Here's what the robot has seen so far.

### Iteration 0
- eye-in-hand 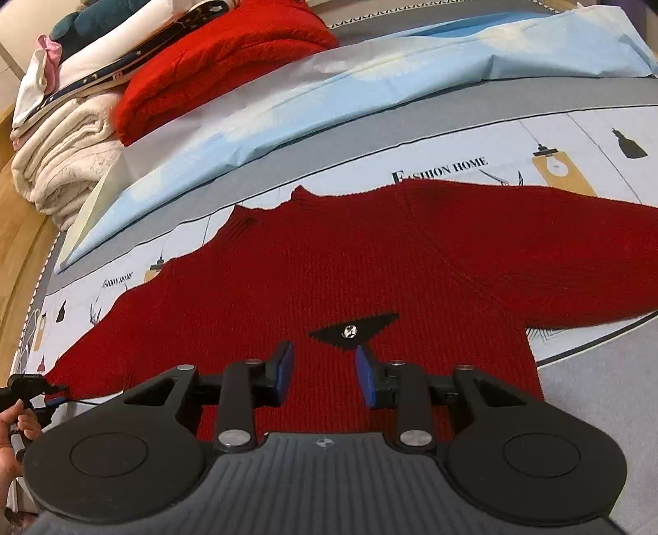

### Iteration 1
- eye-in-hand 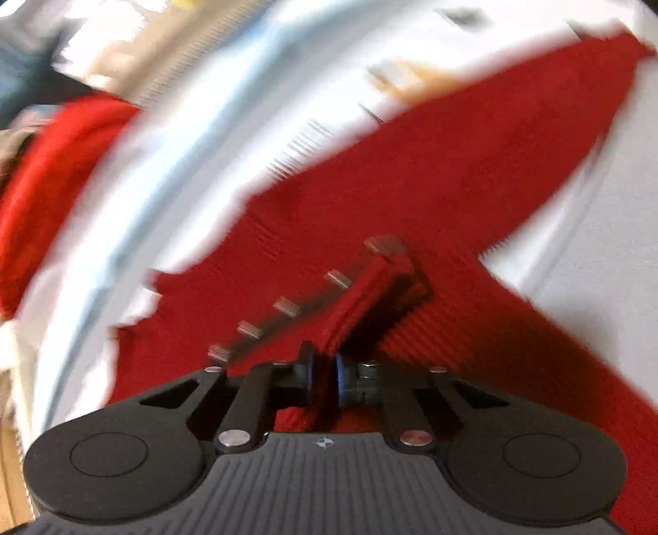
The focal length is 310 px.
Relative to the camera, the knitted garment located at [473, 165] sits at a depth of 19 centimeters.
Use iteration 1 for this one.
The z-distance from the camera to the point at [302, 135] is 31 centimeters.
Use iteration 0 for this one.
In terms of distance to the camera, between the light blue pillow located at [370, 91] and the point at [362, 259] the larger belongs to the light blue pillow located at [370, 91].
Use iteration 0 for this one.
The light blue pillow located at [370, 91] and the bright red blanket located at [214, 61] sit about 32 centimeters from each other.
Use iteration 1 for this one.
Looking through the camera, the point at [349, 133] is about 27 centimeters away.
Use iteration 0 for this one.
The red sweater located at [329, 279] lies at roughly 31 centimeters from the camera.
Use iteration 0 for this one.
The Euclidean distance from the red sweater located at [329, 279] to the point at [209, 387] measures 23 centimeters.
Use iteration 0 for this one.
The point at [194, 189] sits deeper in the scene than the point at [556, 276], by 33 centimeters.
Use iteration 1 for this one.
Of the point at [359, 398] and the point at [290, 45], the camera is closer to the point at [359, 398].
